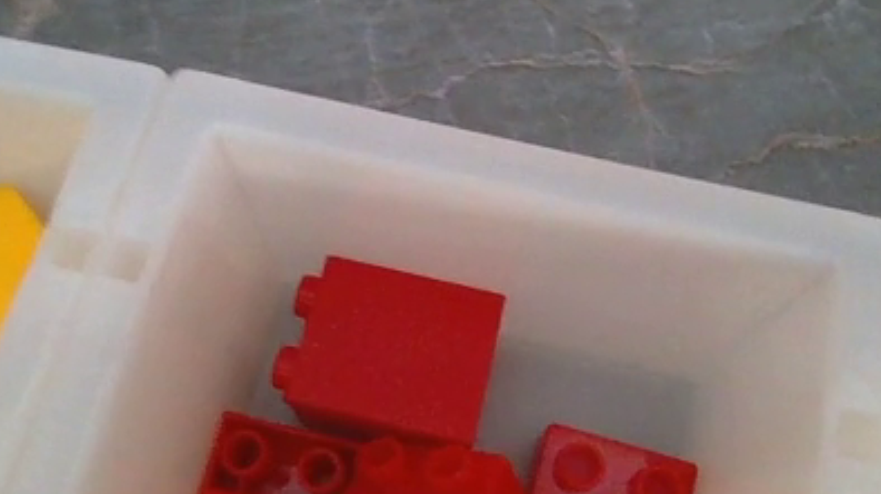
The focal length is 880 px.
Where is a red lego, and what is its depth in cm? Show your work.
Pixel: (390, 358)
Edges: (303, 337), (489, 379)
Span in the image = sqrt((489 - 303)^2 + (379 - 337)^2) = 191 px
True span: about 3.8 cm
Distance from the camera = focal length * true span / span in the image = 880 * 3.8 / 191 = 17.5 cm
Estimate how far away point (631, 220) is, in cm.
13.7
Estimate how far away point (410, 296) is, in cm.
17.8
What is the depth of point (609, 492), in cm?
17.5
